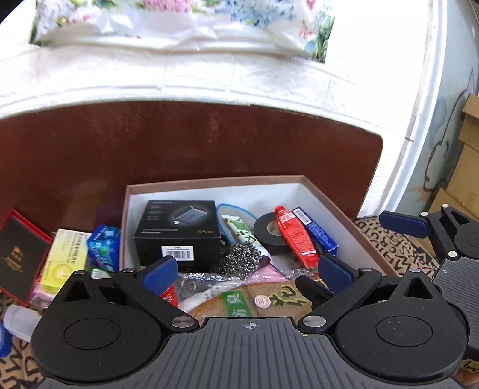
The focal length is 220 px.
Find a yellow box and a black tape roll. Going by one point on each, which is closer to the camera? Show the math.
Yellow box: at (67, 255), depth: about 24.7 cm
Black tape roll: at (266, 232), depth: about 33.6 cm
Compare the depths: 24.7 < 33.6
Closer: yellow box
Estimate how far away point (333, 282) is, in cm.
11.5
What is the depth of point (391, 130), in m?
0.529
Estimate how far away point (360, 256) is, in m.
0.285
